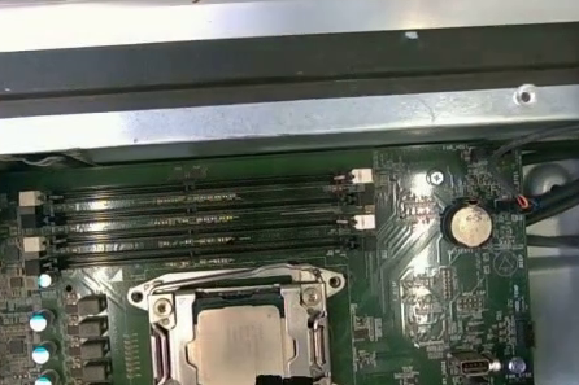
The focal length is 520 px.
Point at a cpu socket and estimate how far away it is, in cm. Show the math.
Location: (229, 326)
Edges: (152, 353), (327, 341)
Apparent size = sqrt((327 - 152)^2 + (353 - 341)^2) = 175 px
Actual size: about 8.2 cm
Depth = focal length * actual size / apparent size = 520 * 8.2 / 175 = 24.4 cm
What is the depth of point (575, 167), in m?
0.267
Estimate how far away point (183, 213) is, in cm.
24.2
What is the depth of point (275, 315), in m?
0.238
